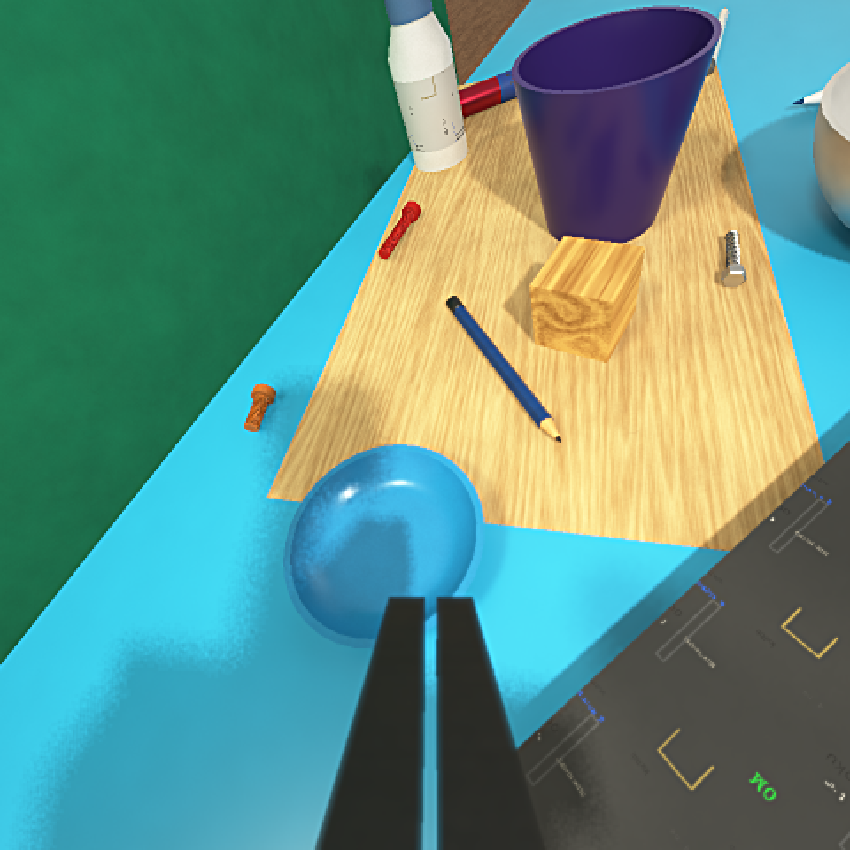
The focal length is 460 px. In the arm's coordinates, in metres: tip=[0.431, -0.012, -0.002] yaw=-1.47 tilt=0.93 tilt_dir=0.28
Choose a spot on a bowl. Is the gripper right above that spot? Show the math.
Bowl: at (381, 540)
Going straight down, the gripper lands at: (490, 679)
Offset right in the picture: about -0.041 m
Offset up in the picture: about 0.051 m
Picture right, in the arm's axes = (cos(yaw), sin(yaw)) = (cos(-1.47), sin(-1.47)) = (0.101, -0.995)
Picture up, in the arm's axes = (-sin(yaw), cos(yaw)) = (0.995, 0.101)
Move = offset right * picture right + offset up * picture up = -0.041 * (0.101, -0.995) + 0.051 * (0.995, 0.101) = (0.047, 0.046) m
New position = tip + move = (0.431, -0.012) + (0.047, 0.046) = (0.478, 0.034) m
Length of the move = sqrt(0.047^2 + 0.046^2) = 0.066 m
Lined up (within 0.02 m)? 0.066 >= 0.02, so no
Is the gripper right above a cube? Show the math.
Cube: at (587, 296)
Going straight down, the gripper lands at: (490, 679)
Offset right in the picture: about 0.057 m
Offset up in the picture: about 0.137 m
Picture right, in the arm's axes = (cos(yaw), sin(yaw)) = (cos(-1.47), sin(-1.47)) = (0.101, -0.995)
Picture up, in the arm's axes = (-sin(yaw), cos(yaw)) = (0.995, 0.101)
Move = offset right * picture right + offset up * picture up = 0.057 * (0.101, -0.995) + 0.137 * (0.995, 0.101) = (0.142, -0.043) m
New position = tip + move = (0.431, -0.012) + (0.142, -0.043) = (0.573, -0.055) m
Length of the move = sqrt(0.142^2 + (-0.043)^2) = 0.148 m
Lined up (within 0.02 m)? 0.148 >= 0.02, so no
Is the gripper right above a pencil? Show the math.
Pencil: at (503, 369)
Going straight down, the gripper lands at: (490, 679)
Offset right in the picture: about 0.017 m
Offset up in the picture: about 0.131 m
Picture right, in the arm's axes = (cos(yaw), sin(yaw)) = (cos(-1.47), sin(-1.47)) = (0.101, -0.995)
Picture up, in the arm's axes = (-sin(yaw), cos(yaw)) = (0.995, 0.101)
Move = offset right * picture right + offset up * picture up = 0.017 * (0.101, -0.995) + 0.131 * (0.995, 0.101) = (0.132, -0.004) m
New position = tip + move = (0.431, -0.012) + (0.132, -0.004) = (0.563, -0.016) m
Length of the move = sqrt(0.132^2 + (-0.004)^2) = 0.132 m
Lined up (within 0.02 m)? 0.132 >= 0.02, so no
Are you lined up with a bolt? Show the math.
Bolt: at (261, 406)
Going straight down, the gripper lands at: (490, 679)
Offset right in the picture: about -0.114 m
Offset up in the picture: about 0.132 m
Picture right, in the arm's axes = (cos(yaw), sin(yaw)) = (cos(-1.47), sin(-1.47)) = (0.101, -0.995)
Picture up, in the arm's axes = (-sin(yaw), cos(yaw)) = (0.995, 0.101)
Move = offset right * picture right + offset up * picture up = -0.114 * (0.101, -0.995) + 0.132 * (0.995, 0.101) = (0.120, 0.127) m
New position = tip + move = (0.431, -0.012) + (0.120, 0.127) = (0.551, 0.115) m
Length of the move = sqrt(0.120^2 + 0.127^2) = 0.175 m
Lined up (within 0.02 m)? 0.175 >= 0.02, so no
